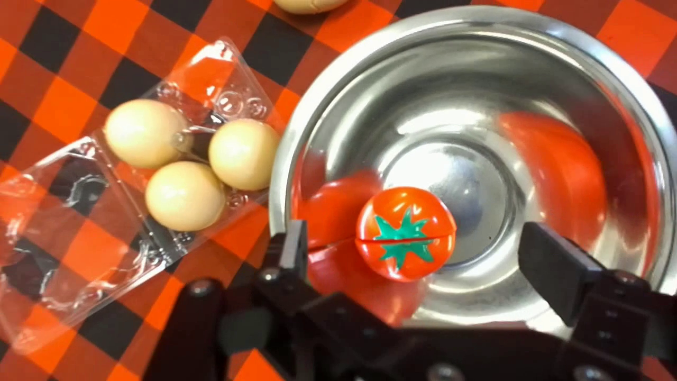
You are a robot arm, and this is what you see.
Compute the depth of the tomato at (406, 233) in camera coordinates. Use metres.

about 0.20 m

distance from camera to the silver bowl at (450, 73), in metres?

about 0.22 m

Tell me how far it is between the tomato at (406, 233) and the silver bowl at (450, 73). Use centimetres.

about 9 cm

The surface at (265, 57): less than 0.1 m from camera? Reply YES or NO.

NO

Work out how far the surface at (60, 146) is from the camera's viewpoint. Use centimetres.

about 30 cm

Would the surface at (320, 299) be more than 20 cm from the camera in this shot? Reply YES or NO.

NO

